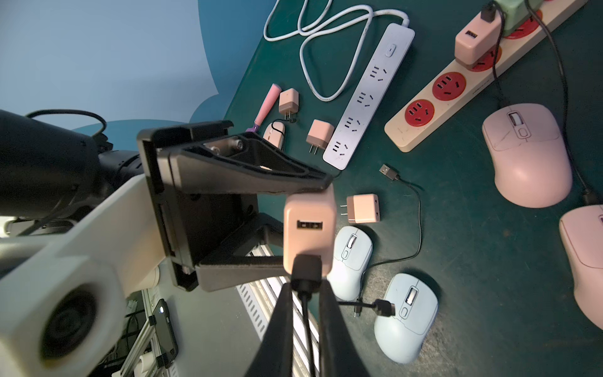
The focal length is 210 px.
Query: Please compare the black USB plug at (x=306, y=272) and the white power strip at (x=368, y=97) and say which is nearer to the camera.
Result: the black USB plug
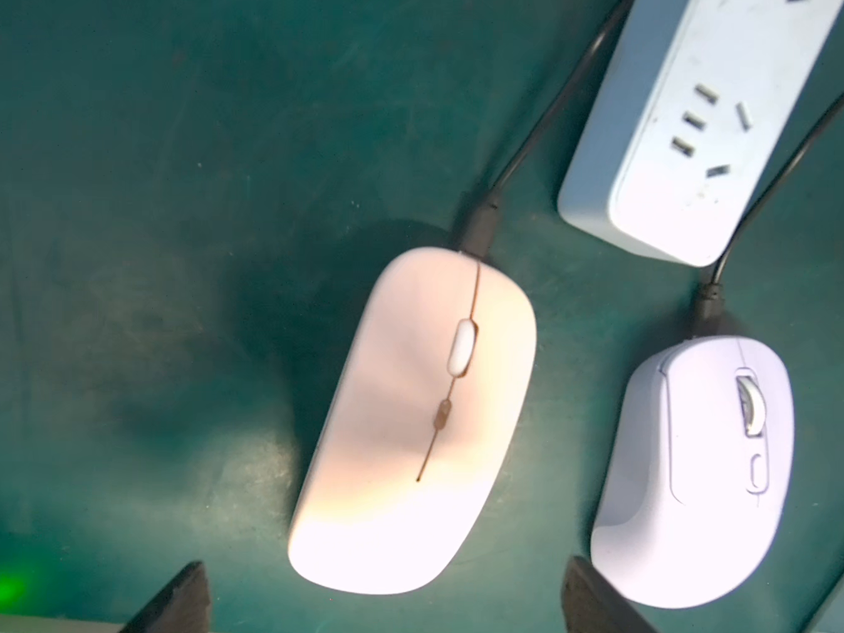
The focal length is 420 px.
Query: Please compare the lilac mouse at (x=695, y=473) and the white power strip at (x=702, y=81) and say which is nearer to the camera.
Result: the white power strip
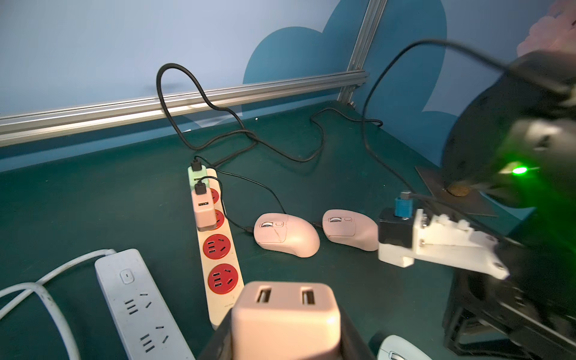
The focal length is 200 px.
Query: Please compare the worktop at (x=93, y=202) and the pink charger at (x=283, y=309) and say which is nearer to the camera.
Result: the pink charger
